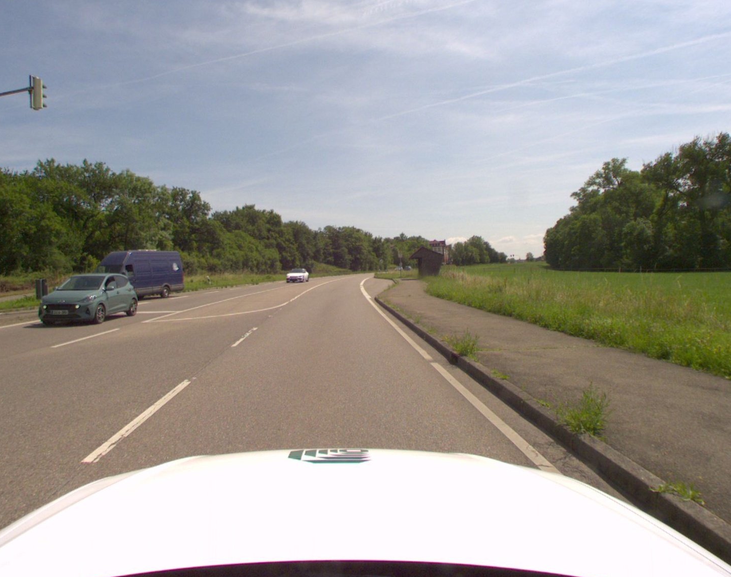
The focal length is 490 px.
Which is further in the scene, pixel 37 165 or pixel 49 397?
pixel 37 165

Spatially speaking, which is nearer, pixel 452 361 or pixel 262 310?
pixel 452 361

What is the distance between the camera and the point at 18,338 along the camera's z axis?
425 inches

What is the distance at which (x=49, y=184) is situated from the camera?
42.0 m

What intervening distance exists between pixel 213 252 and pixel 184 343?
58291 millimetres

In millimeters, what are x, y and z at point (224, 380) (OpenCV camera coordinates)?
(-1969, 1249, 6652)

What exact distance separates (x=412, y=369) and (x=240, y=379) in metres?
2.49

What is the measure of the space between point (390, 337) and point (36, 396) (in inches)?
260

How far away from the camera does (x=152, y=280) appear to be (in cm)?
2647

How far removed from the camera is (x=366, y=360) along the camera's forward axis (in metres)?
8.05

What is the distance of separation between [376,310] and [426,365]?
953 centimetres

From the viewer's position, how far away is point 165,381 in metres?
6.58

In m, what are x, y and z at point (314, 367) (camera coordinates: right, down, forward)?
(-0.81, 1.19, 7.48)

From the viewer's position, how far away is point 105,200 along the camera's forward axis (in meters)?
45.1

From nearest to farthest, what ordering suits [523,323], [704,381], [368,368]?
[704,381], [368,368], [523,323]

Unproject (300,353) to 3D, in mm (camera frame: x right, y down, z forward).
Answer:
(-1192, 1129, 8735)

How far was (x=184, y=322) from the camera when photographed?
1405 centimetres

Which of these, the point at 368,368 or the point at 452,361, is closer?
the point at 368,368

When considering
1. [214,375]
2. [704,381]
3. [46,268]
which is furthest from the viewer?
[46,268]

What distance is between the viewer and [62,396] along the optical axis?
574cm

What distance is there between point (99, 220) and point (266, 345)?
4086 cm

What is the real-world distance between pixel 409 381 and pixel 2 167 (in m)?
49.4

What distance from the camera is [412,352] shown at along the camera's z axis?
28.8 ft
